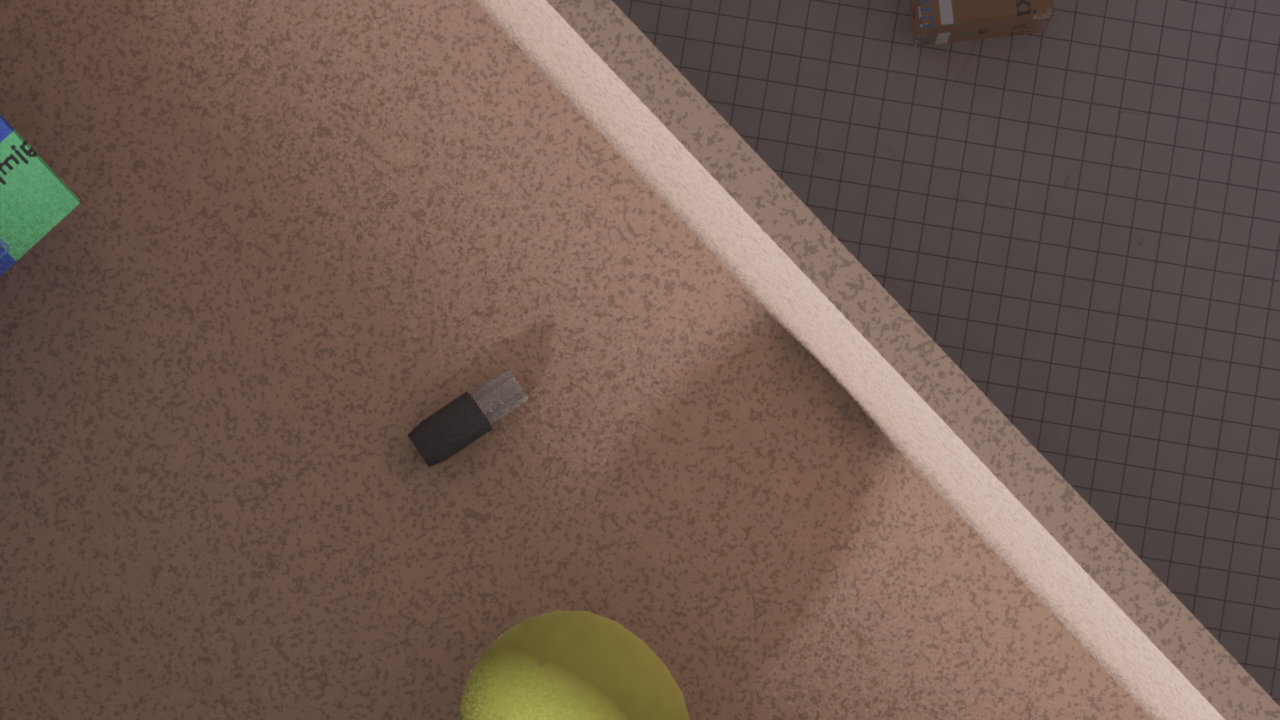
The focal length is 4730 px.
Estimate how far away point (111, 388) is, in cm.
151.7
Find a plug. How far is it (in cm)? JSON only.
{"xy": [466, 418], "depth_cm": 150.3}
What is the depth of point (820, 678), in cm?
150.7
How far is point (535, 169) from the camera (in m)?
1.52
